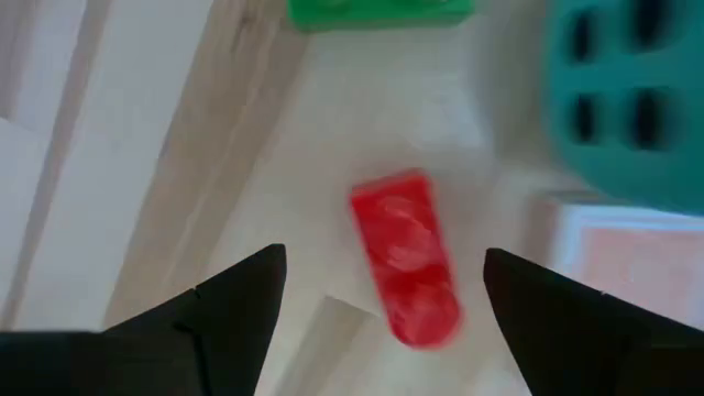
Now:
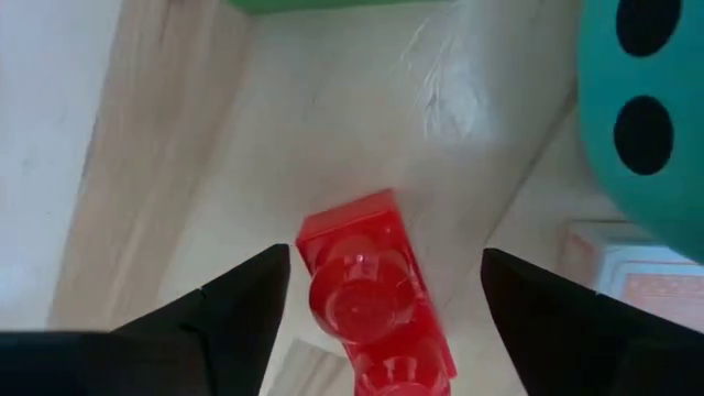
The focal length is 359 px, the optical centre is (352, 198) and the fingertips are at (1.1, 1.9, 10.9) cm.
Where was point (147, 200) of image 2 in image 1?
[211, 177]
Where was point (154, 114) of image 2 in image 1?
[222, 108]
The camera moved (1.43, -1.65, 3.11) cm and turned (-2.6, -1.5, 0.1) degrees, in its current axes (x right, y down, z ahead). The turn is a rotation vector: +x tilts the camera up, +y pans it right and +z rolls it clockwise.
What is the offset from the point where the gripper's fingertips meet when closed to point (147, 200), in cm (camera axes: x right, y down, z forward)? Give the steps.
In image 1: (211, 177)
Lens distortion: small
Corrected for the turn = (211, 177) rotated by (2.6, 1.5, -0.1) degrees = (221, 161)
Parallax in x = 221 − 147 = 74 px
Pixels from centre = 221 − 352 = -131 px
Depth = (focal length × move right − pixels from centre × move ahead) / parallax = (359 × 1.43 − (-131) × 3.11) / 74 = (513.37 − (-407.41)) / 74 = 920.78 / 74 = 12.4 cm
Right of the camera = (x − centre x) × depth / focal length = (147 − 352) × 12.4 / 359 = -7.1 cm
Down from the camera = (y − centre y) × depth / focal length = (200 − 198) × 12.4 / 359 = 0.1 cm
Offset = (right, down, depth) − fingertips = (-7.1, 0.1, 12.4) − (1.1, 1.9, 10.9) = (-8.2, -1.8, 1.5) cm
If I closed now, would that point be between the fingertips? no
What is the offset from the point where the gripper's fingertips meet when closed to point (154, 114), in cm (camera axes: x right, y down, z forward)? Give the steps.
In image 1: (222, 108)
Lens distortion: small
Corrected for the turn = (222, 108) rotated by (2.6, 1.5, -0.1) degrees = (231, 92)
Parallax in x = 231 − 154 = 77 px
Pixels from centre = 231 − 352 = -121 px
Depth = (focal length × move right − pixels from centre × move ahead) / parallax = (359 × 1.43 − (-121) × 3.11) / 77 = (513.37 − (-376.31)) / 77 = 889.68 / 77 = 11.6 cm
Right of the camera = (x − centre x) × depth / focal length = (154 − 352) × 11.6 / 359 = -6.4 cm
Down from the camera = (y − centre y) × depth / focal length = (114 − 198) × 11.6 / 359 = -2.7 cm
Offset = (right, down, depth) − fingertips = (-6.4, -2.7, 11.6) − (1.1, 1.9, 10.9) = (-7.5, -4.6, 0.7) cm
If I closed now, would that point be between the fingertips? no
